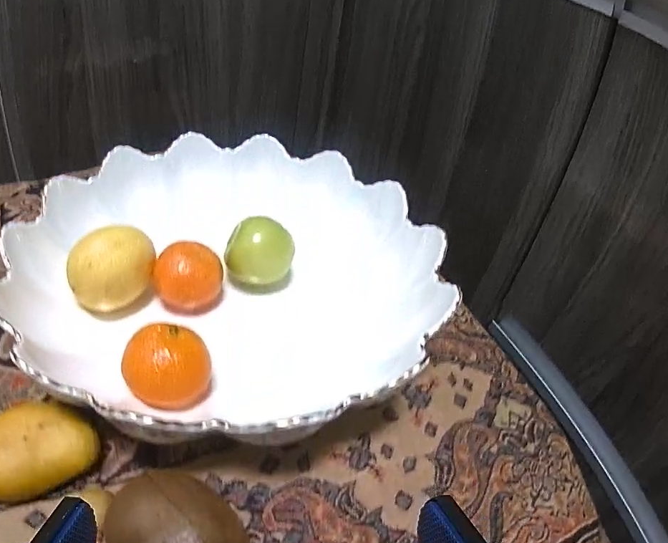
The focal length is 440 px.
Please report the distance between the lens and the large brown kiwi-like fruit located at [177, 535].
Approximately 130 mm.

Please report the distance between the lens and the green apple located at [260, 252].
Approximately 286 mm.

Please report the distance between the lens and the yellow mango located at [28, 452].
Approximately 158 mm.

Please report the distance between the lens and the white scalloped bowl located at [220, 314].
Approximately 283 mm.

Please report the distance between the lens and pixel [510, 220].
Approximately 409 mm.

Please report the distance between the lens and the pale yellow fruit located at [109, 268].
Approximately 240 mm.

